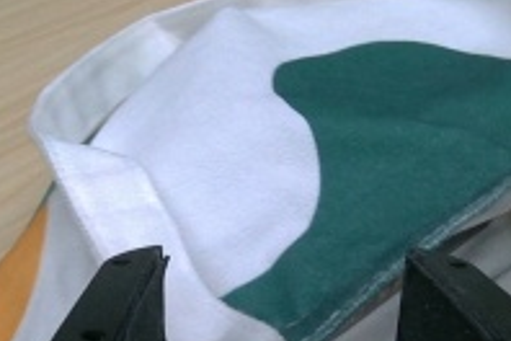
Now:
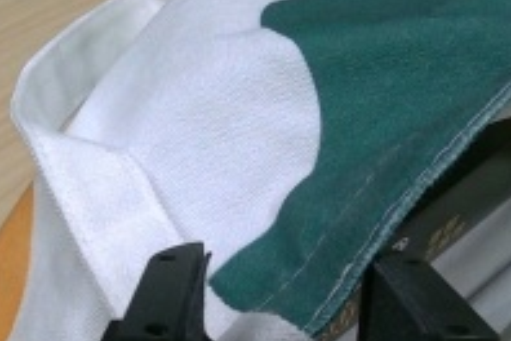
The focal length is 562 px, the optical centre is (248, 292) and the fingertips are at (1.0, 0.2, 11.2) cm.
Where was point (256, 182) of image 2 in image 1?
[258, 228]
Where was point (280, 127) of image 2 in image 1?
[284, 186]
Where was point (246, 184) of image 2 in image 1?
[248, 229]
